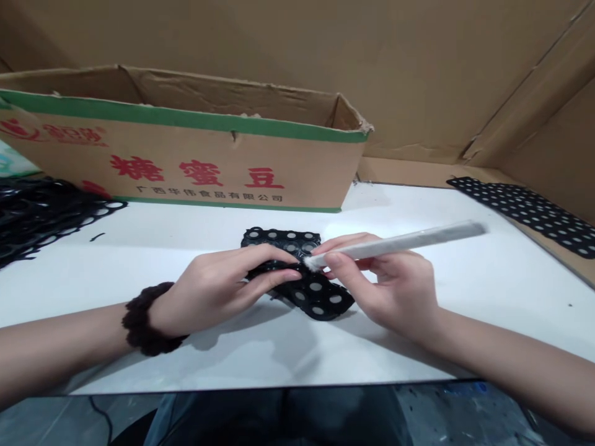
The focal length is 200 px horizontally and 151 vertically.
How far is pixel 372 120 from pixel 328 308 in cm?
57.8

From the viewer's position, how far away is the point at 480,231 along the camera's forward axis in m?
0.082

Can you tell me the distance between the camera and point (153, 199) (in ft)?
1.114

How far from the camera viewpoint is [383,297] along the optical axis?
0.393 feet

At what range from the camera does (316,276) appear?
16.2cm

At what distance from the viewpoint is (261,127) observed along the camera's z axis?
211 mm

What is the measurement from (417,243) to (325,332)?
14.8 centimetres

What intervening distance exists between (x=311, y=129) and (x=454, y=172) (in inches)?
19.70

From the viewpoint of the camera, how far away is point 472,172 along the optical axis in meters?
0.499

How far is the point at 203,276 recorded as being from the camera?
12.7 centimetres

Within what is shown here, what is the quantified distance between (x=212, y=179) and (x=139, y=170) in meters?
0.089

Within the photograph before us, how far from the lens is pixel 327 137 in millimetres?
212

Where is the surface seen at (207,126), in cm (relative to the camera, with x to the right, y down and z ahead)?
(-9.0, -13.1, 21.5)

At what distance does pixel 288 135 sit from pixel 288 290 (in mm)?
209

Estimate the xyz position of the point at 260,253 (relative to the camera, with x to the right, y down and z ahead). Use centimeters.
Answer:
(-2.5, 2.9, 14.0)

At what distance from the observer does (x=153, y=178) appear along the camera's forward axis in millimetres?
289

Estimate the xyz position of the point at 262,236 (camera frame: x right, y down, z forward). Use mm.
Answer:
(-43, 24, 256)
